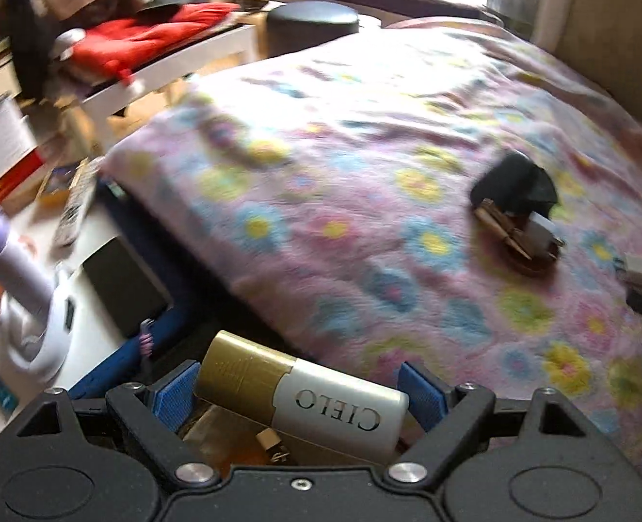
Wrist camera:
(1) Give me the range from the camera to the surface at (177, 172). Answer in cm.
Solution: From the viewpoint of this photo, the surface at (177, 172) is 44.3 centimetres away.
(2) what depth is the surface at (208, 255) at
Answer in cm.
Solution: The surface at (208, 255) appears at a camera distance of 39.5 centimetres.
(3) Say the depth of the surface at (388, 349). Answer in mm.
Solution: From the lens, the surface at (388, 349) is about 300 millimetres away.
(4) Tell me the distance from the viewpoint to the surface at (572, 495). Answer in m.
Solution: The surface at (572, 495) appears at a camera distance of 0.044 metres.
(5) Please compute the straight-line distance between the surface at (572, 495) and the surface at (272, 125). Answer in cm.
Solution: The estimated distance from the surface at (272, 125) to the surface at (572, 495) is 49.3 centimetres.
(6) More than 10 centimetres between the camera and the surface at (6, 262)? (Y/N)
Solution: Y
